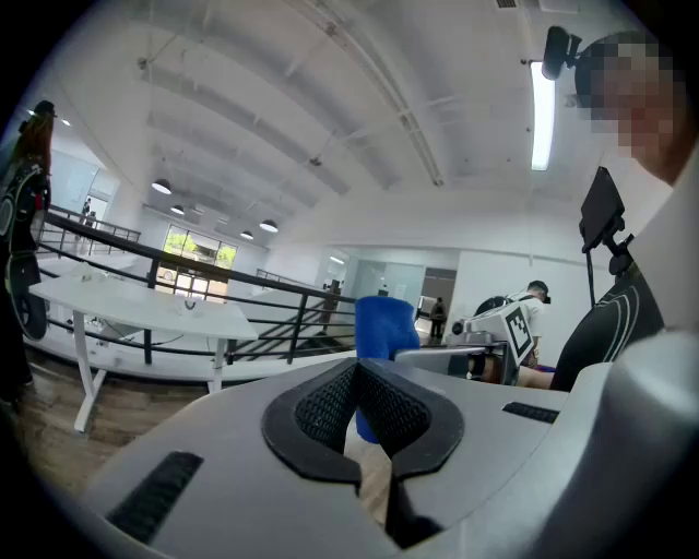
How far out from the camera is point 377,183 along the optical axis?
3.605m

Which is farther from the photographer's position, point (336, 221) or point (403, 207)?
point (336, 221)

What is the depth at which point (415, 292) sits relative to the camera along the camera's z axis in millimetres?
5000

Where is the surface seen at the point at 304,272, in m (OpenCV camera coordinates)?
(-1.741, -0.209, 5.539)

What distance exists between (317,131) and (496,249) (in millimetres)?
4005

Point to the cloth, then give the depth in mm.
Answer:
[383,323], 165 mm

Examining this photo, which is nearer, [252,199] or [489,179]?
[489,179]

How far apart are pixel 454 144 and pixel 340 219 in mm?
3381

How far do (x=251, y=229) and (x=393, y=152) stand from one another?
6781mm

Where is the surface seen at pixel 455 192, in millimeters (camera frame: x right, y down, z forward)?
(1997, -1701, 2768)

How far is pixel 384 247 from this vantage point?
3.665 meters

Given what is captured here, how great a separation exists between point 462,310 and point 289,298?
328.1cm

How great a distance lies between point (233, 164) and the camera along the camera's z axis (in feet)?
11.838

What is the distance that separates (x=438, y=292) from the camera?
199.19 inches

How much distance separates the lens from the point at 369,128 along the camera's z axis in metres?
2.168

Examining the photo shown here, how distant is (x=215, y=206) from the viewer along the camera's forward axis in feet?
17.290

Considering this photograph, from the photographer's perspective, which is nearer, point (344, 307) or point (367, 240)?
point (367, 240)

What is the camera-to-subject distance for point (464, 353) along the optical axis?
0.483 ft
